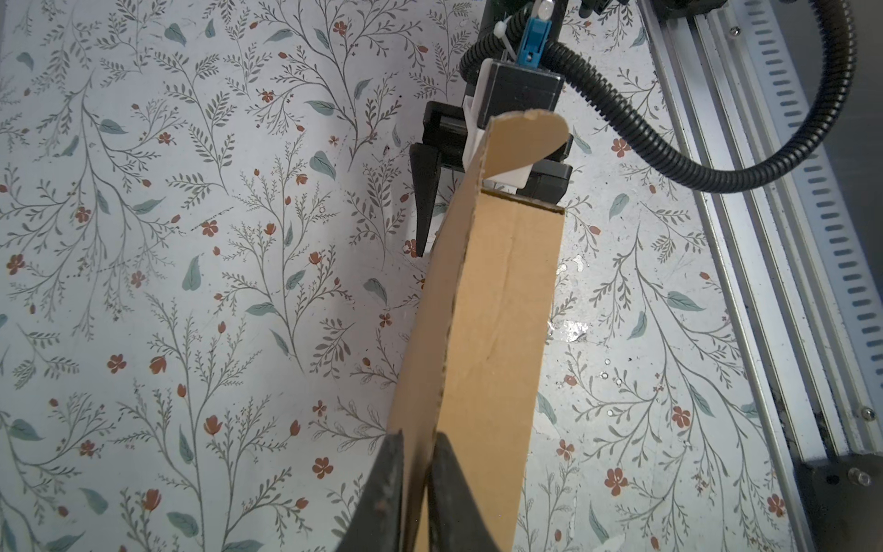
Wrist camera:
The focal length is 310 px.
> Should you shift left or right to be lined up with the tan-brown cardboard paper box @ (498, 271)?
right
> How far in front of the end effector tip, along its axis, is the tan-brown cardboard paper box? [millimeters]
59
> wrist cam says up or down from the gripper's centerline for the tan-brown cardboard paper box?
up
